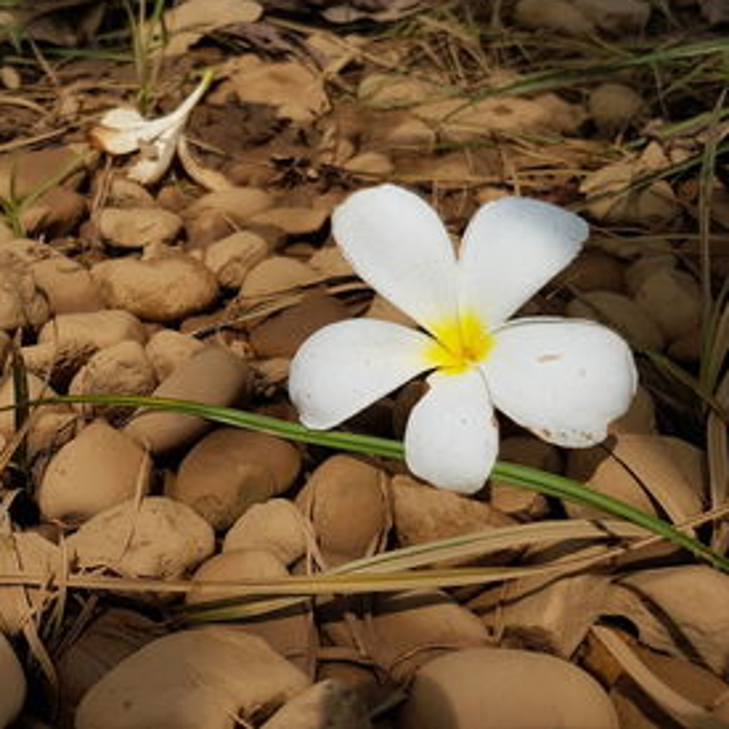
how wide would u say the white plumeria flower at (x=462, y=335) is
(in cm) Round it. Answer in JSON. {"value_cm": 7}
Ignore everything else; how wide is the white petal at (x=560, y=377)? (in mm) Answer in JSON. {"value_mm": 25}
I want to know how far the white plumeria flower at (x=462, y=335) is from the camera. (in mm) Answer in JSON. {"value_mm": 316}
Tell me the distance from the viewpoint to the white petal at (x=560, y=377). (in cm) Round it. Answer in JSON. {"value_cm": 29}
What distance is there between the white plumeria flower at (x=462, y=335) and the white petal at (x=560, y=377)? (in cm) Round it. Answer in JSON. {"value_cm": 3}
